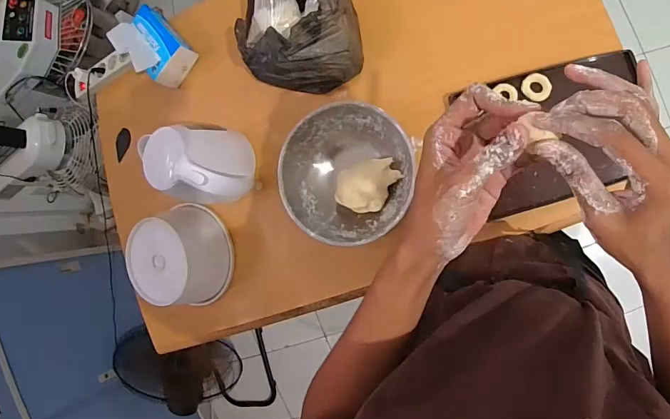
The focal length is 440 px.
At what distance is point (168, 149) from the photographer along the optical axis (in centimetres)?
69.6

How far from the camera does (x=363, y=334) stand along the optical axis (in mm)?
377

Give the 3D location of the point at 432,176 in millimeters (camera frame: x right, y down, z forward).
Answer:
(70, -24, 311)

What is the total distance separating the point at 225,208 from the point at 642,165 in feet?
2.64

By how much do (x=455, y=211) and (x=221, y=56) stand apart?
775 millimetres

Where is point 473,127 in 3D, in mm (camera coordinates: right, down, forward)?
(104, -63, 317)

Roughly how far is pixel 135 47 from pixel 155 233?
401mm

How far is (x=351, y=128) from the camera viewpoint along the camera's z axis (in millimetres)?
797

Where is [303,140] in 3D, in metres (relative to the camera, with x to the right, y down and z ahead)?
(-0.059, -0.121, 0.780)

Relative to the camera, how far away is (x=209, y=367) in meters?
1.53

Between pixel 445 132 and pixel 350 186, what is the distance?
46.8 cm

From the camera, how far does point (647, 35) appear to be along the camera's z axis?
1.21m

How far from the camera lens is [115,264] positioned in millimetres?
1334

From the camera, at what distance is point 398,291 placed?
0.35 meters

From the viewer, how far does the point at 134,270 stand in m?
0.81

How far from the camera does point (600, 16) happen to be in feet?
2.17
